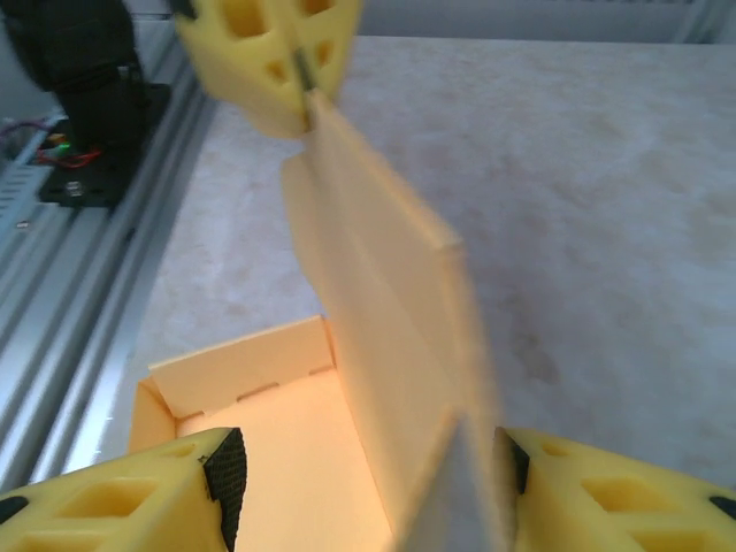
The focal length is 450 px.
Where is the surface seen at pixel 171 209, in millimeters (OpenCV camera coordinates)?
(-172, -62, 394)

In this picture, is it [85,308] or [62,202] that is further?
[62,202]

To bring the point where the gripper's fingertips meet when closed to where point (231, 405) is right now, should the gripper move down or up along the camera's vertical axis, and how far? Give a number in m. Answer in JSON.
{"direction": "down", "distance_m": 0.040}

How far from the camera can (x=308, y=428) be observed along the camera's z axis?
26.4 centimetres

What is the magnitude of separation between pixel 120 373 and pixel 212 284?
0.288 ft

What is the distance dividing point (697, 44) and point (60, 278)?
0.882 meters

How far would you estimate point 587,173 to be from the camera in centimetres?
44.8

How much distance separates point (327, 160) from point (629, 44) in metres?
0.718

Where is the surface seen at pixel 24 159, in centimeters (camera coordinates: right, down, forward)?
(-33.2, -11.8, 43.3)

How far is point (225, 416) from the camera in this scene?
268 millimetres

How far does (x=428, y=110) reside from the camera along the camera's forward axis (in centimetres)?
51.1

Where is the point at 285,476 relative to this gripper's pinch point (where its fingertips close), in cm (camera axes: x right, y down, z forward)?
(-4.6, 7.2, 15.3)

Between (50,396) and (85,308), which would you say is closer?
(50,396)

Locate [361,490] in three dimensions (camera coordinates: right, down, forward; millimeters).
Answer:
(-4, 113, 242)

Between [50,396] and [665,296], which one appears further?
[665,296]

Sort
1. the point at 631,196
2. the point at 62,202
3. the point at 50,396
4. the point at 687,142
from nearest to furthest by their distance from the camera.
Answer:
the point at 50,396 < the point at 62,202 < the point at 631,196 < the point at 687,142

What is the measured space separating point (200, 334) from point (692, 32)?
81.7 cm

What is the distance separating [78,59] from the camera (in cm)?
35.6

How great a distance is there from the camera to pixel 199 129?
0.477 m

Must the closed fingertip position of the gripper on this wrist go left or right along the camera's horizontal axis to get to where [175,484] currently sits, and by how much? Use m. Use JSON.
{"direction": "left", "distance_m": 0.030}

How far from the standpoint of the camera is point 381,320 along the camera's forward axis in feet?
0.398

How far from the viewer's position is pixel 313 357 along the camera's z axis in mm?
277

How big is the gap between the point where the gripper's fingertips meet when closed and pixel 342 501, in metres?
0.167

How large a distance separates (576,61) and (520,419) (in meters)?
0.529

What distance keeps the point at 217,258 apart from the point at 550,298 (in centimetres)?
26.2

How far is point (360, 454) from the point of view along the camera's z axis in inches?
9.97

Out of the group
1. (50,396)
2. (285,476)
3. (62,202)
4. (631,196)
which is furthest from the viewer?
(631,196)
